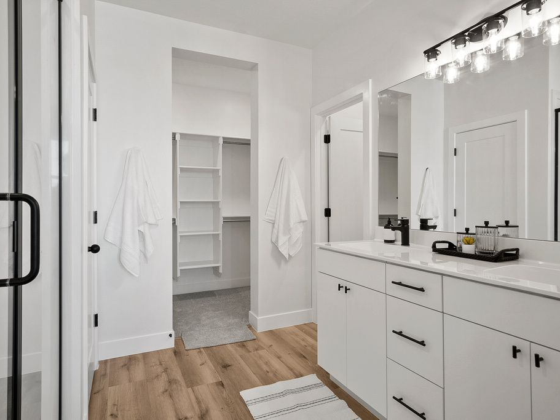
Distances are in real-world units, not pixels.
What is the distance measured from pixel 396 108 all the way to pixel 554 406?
1888 mm

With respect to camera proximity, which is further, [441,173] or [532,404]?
[441,173]

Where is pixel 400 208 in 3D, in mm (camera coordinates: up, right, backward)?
(9, 868, -2338)

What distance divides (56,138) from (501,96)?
2.05 metres

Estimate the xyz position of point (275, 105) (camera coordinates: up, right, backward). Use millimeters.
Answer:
(1015, -41, -3152)

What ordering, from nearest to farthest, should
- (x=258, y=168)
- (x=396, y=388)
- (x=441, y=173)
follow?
(x=396, y=388)
(x=441, y=173)
(x=258, y=168)

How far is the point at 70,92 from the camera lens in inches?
52.5

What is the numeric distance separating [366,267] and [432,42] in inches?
57.8

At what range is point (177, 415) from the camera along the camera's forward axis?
1.80 meters

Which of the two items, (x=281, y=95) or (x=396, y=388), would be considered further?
(x=281, y=95)

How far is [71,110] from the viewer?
134 centimetres

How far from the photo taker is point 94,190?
7.33 ft

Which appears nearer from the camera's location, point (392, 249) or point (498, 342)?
point (498, 342)

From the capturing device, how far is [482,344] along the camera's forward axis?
45.6 inches

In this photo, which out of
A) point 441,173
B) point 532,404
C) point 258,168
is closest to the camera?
point 532,404

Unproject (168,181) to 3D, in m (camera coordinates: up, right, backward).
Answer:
(0.24, -0.93, -2.70)

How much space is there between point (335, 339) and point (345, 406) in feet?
1.18

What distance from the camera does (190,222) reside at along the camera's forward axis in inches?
167

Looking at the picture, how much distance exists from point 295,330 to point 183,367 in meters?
1.12

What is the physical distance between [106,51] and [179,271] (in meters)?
2.48

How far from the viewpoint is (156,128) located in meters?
2.65

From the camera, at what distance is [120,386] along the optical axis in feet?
6.85

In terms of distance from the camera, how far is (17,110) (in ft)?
2.69
